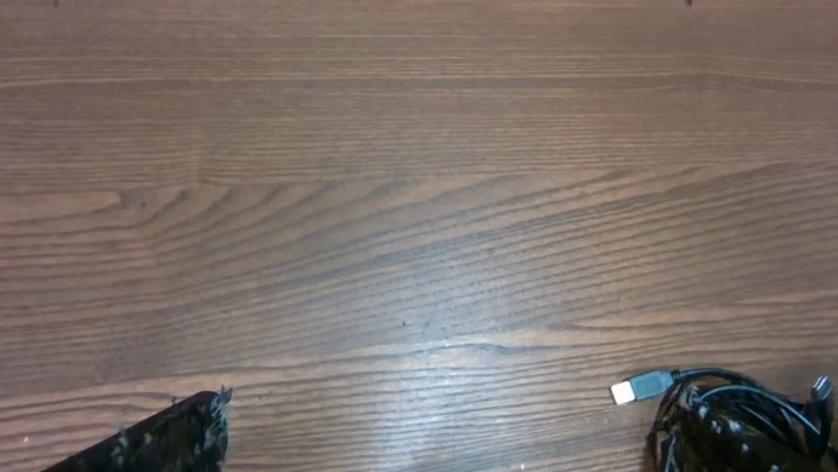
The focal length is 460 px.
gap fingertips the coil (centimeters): 30.5
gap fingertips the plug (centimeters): 26.3
